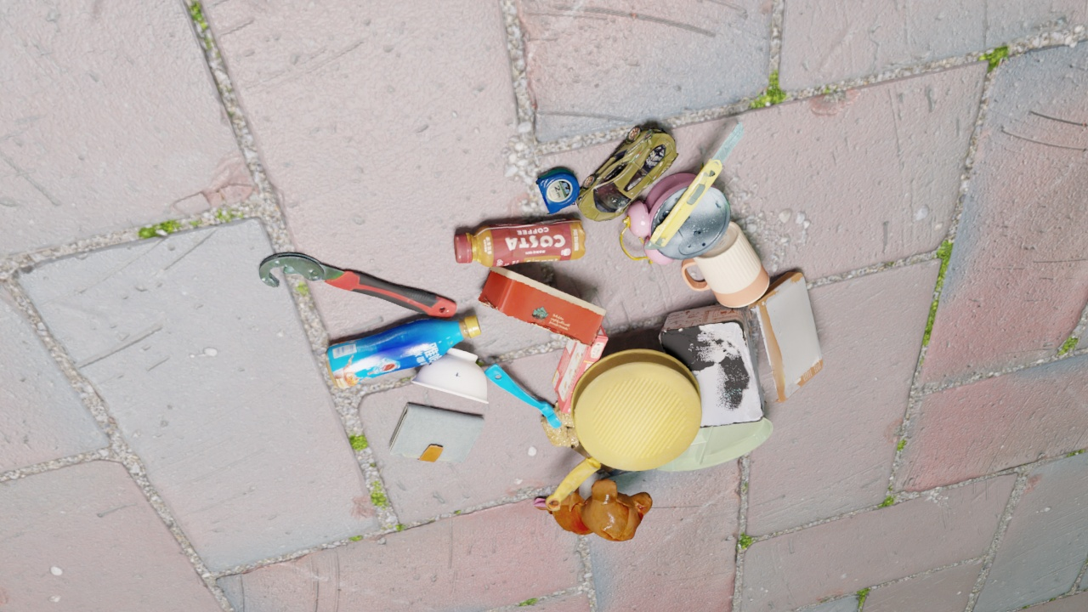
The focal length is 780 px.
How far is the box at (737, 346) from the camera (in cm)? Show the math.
Edge pixels: (660, 344), (809, 292)
Actual span ≈ 24.3 cm
Apparent span = √((809 - 660)² + (344 - 292)²) = 158 px
Distance = focal length × actual span / apparent span = 780 × 24.3 / 158 = 120.0 cm
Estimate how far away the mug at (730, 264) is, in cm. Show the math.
Edge pixels: (711, 248), (754, 302)
Actual span ≈ 10.3 cm
Apparent span = √((754 - 711)² + (302 - 248)²) = 69 px
Distance = focal length × actual span / apparent span = 780 × 10.3 / 69 = 116.4 cm
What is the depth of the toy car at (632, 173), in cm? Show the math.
Edge pixels: (666, 131), (587, 218)
Actual span ≈ 15.8 cm
Apparent span = √((666 - 587)² + (218 - 131)²) = 118 px
Distance = focal length × actual span / apparent span = 780 × 15.8 / 118 = 104.4 cm
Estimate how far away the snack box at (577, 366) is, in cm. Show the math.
Edge pixels: (602, 327), (555, 410)
Actual span ≈ 14.6 cm
Apparent span = √((602 - 555)² + (410 - 327)²) = 95 px
Distance = focal length × actual span / apparent span = 780 × 14.6 / 95 = 119.9 cm
